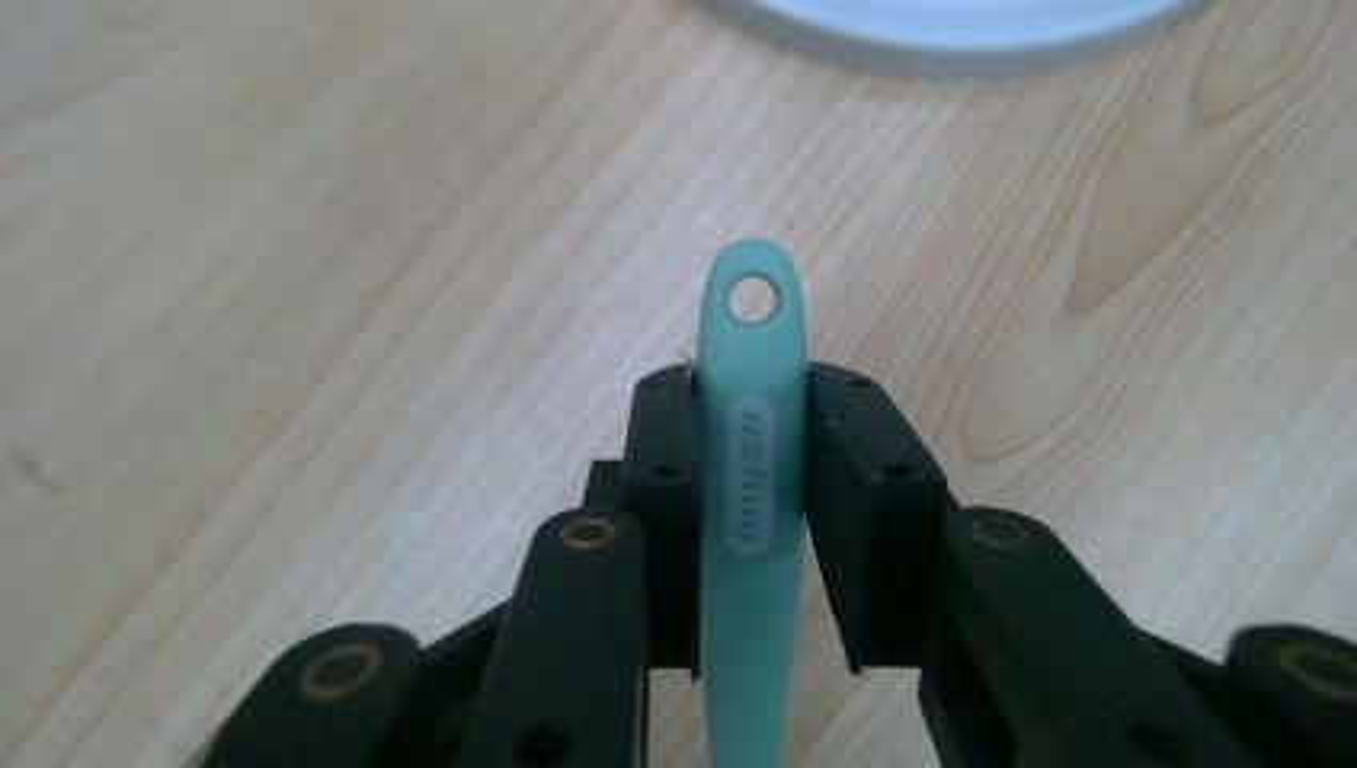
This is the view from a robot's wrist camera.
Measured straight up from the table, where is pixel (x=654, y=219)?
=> around 0.0 centimetres
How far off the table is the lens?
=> around 16.2 centimetres
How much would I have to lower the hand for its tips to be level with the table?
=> around 4.8 centimetres
